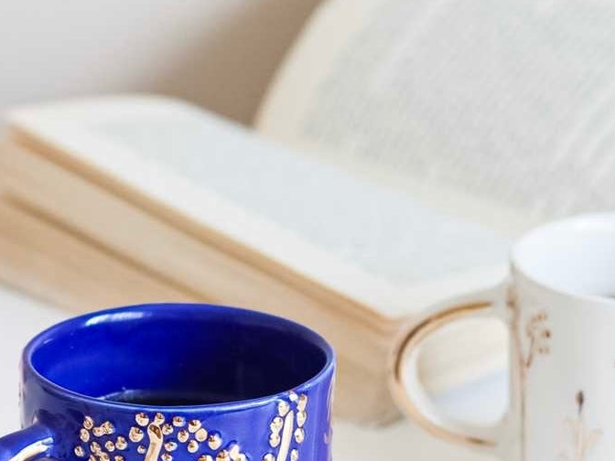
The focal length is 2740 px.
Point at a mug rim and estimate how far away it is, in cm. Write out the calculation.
Pixel: (190, 313)
Edges: (25, 351), (333, 354)
Span in pixels = sqrt((333 - 25)^2 + (354 - 351)^2) = 308 px
Physical span: about 8.3 cm
Distance from the camera = focal length * physical span / span in pixels = 2740 * 8.3 / 308 = 73.8 cm
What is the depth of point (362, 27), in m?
1.12
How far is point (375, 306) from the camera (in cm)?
86.3
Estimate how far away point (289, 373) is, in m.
0.74
